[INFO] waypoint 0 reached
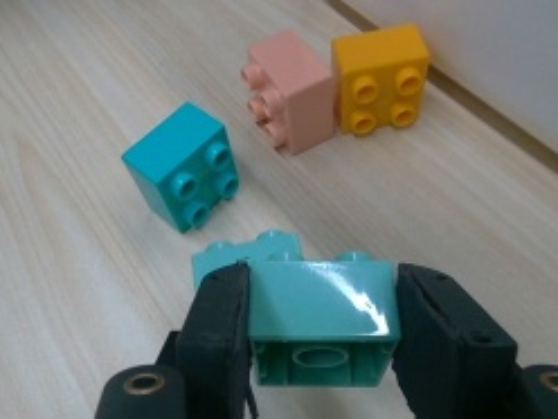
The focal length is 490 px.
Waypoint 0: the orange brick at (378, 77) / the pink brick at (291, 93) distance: 3.3 centimetres
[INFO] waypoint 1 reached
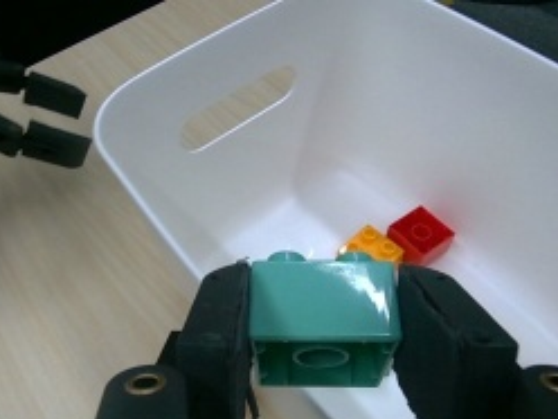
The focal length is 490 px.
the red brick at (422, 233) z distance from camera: 32.3 centimetres
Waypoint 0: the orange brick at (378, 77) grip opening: 3.1 centimetres
